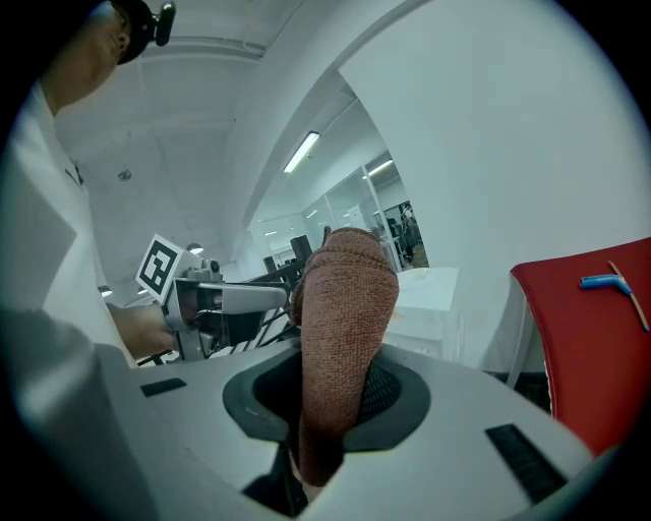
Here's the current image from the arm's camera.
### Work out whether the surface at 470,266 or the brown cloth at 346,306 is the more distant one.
The surface at 470,266, I'd say.

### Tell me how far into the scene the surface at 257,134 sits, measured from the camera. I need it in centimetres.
Looks like 133.2 cm.

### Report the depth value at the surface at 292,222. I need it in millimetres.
Its depth is about 4666 mm.

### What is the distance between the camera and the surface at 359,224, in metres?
The surface at 359,224 sits about 3.282 m away.

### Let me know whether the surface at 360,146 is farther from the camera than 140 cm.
yes

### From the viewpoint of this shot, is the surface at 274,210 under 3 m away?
no

